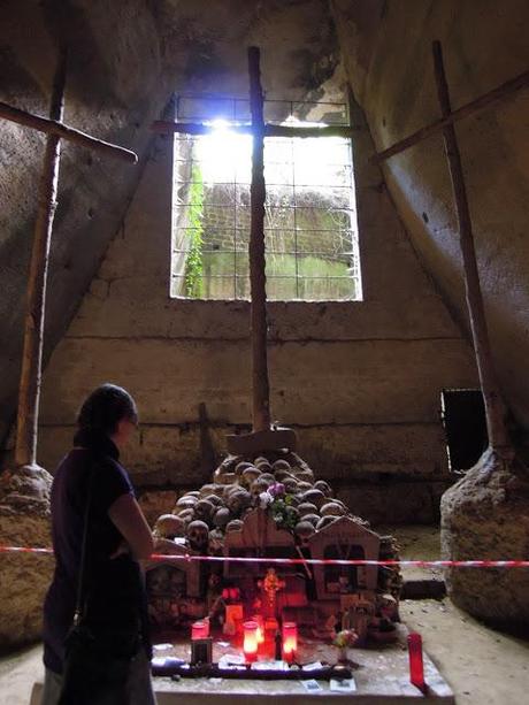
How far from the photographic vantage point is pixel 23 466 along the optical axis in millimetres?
3990

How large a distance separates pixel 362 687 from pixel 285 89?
28.0 ft

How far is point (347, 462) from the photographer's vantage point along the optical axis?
6766 millimetres

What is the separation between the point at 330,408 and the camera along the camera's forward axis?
6.93m

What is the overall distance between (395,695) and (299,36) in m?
8.59

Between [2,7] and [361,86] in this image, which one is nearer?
[2,7]

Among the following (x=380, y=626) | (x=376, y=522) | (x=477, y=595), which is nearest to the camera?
(x=380, y=626)

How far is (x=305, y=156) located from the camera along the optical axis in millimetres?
8117

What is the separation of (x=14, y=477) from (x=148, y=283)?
374cm

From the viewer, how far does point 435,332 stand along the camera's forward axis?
23.5 feet

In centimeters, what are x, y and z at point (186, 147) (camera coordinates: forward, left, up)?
(807, 128, 336)

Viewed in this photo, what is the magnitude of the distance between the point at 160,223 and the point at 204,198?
44.7 inches

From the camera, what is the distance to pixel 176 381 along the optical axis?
682 cm

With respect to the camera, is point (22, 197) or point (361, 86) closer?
point (22, 197)

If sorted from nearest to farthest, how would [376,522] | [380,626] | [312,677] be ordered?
[312,677]
[380,626]
[376,522]

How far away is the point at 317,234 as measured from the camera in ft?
26.2

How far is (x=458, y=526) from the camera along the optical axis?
163 inches

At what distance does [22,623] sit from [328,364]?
15.5ft

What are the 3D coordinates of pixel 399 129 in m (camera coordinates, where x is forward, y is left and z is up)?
(6.32, -1.74, 2.87)

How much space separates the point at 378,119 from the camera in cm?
706

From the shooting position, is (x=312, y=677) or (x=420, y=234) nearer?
(x=312, y=677)

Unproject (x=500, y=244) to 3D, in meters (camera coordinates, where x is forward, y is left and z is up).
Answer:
(4.84, -2.33, 1.07)

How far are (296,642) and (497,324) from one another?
4183 mm
